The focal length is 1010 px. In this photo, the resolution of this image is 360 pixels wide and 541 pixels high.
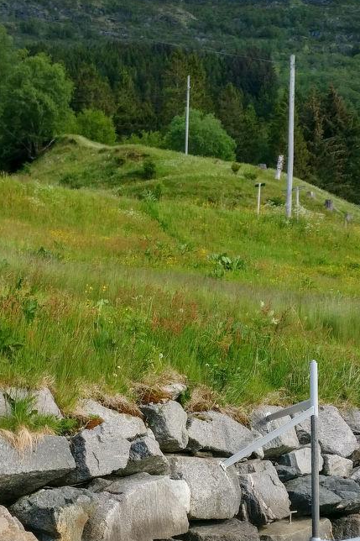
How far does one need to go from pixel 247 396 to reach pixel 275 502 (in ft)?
3.84

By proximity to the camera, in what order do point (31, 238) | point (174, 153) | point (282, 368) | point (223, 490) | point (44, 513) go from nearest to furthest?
point (44, 513), point (223, 490), point (282, 368), point (31, 238), point (174, 153)

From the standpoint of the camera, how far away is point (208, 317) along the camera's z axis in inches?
452

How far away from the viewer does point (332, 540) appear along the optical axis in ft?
30.7

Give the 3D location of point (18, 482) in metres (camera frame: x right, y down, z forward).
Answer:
(-1.18, 1.54, 7.21)

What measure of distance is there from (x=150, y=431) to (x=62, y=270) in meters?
3.62

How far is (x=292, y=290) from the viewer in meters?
16.6

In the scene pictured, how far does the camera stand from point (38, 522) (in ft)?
23.7

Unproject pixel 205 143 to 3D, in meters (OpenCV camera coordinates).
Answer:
(1.76, -8.91, 73.38)

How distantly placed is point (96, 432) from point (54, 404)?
1.35 ft

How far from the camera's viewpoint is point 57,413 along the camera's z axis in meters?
7.92

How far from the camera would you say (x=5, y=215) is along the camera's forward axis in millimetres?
20789

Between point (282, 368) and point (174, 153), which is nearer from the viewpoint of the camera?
point (282, 368)

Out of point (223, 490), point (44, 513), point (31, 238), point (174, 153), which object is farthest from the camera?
point (174, 153)

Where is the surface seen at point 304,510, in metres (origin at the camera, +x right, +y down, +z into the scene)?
(1.27, 2.43, 10.07)

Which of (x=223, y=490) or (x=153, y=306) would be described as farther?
(x=153, y=306)

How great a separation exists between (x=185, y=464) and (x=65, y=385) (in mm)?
1306

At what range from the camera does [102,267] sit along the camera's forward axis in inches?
552

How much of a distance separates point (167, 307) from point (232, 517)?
289 cm

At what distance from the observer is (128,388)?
9.03 m

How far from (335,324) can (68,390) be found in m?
5.97

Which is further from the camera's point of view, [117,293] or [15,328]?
[117,293]

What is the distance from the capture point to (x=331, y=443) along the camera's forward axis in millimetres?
10494
